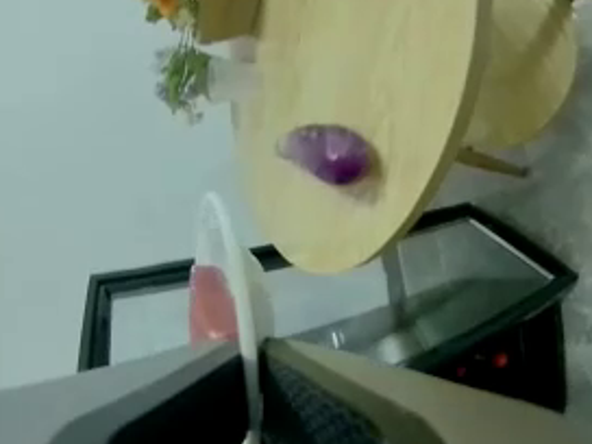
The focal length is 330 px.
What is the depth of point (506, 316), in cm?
52.1
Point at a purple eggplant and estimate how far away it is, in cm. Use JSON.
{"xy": [331, 153], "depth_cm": 23.1}
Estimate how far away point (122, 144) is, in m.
1.008
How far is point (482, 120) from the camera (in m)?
0.568
